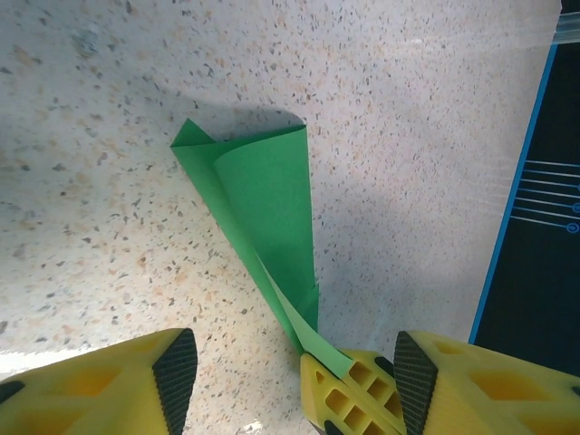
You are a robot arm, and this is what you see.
the point at (149, 29) z distance from camera: 125 mm.
distance from camera to the point at (516, 163): 589 mm.
the point at (372, 70) distance from viewpoint: 230 mm.
the point at (377, 103) distance from viewpoint: 242 mm.
depth separation the point at (393, 53) to the point at (529, 288): 385 mm.
the point at (488, 192) z distance from camera: 500 mm.
